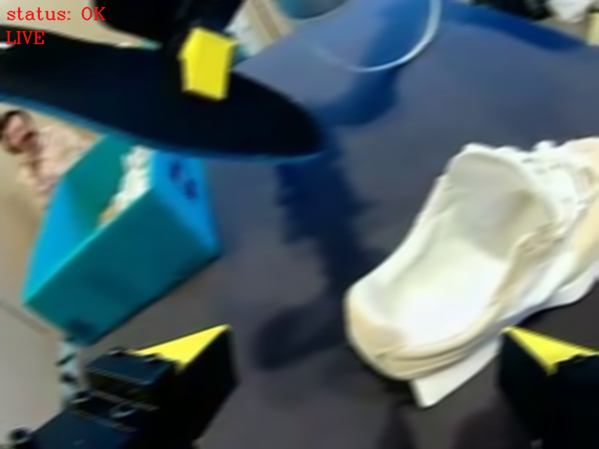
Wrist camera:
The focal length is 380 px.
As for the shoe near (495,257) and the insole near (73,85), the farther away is the shoe.
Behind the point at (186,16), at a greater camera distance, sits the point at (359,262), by 16.6 centimetres.
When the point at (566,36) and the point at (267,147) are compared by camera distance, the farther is the point at (566,36).
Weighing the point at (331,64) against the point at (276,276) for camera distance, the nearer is the point at (276,276).
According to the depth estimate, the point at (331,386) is 31.7 centimetres from the camera.
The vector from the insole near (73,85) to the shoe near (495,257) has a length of 31.3 centimetres.
